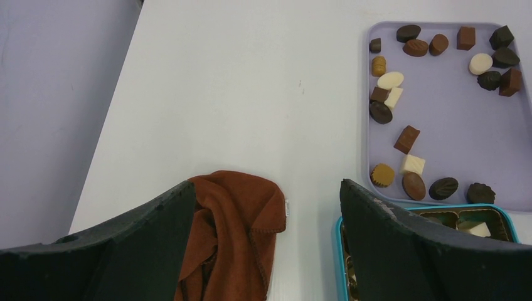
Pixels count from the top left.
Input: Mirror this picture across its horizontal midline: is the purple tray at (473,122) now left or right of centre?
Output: Right
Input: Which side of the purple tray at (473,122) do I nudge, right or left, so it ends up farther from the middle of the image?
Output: Left
